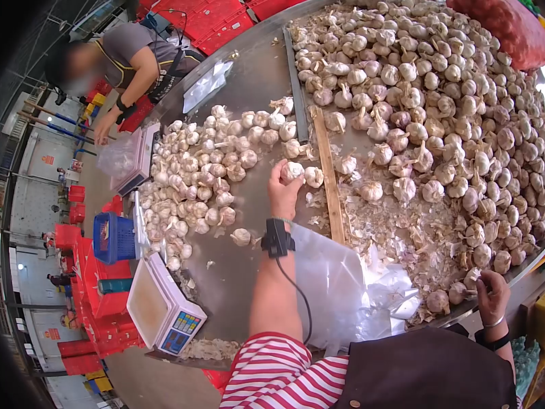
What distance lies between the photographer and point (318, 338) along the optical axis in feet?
1.344

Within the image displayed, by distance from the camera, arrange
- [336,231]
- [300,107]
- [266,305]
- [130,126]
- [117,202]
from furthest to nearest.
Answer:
[117,202] → [130,126] → [300,107] → [336,231] → [266,305]

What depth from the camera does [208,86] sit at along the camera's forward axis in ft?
2.558

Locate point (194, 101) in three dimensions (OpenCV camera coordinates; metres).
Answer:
(-0.361, -0.455, 0.808)

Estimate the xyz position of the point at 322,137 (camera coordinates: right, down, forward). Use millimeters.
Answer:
(126, -172, 504)

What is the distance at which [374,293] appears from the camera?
0.382 metres

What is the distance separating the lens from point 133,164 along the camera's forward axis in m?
0.738

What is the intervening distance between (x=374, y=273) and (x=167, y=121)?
113.9 centimetres

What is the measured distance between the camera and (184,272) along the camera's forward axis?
693 millimetres

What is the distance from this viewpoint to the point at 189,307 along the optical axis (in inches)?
22.71

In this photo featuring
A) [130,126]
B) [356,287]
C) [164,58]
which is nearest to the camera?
[356,287]

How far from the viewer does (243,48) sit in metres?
0.747

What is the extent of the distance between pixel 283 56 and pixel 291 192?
57.1 centimetres

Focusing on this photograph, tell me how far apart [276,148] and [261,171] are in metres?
0.080

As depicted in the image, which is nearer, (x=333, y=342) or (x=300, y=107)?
(x=333, y=342)

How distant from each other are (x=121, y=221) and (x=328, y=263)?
86.7 cm

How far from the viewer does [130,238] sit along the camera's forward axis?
0.794 meters

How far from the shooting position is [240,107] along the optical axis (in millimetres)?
689

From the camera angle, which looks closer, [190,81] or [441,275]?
[441,275]

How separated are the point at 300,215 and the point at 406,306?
34.5 centimetres

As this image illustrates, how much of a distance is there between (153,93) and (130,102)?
0.919 feet

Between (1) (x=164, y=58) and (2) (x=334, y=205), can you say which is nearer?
(2) (x=334, y=205)

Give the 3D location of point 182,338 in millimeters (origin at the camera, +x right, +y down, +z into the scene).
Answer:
(-345, 489, 603)
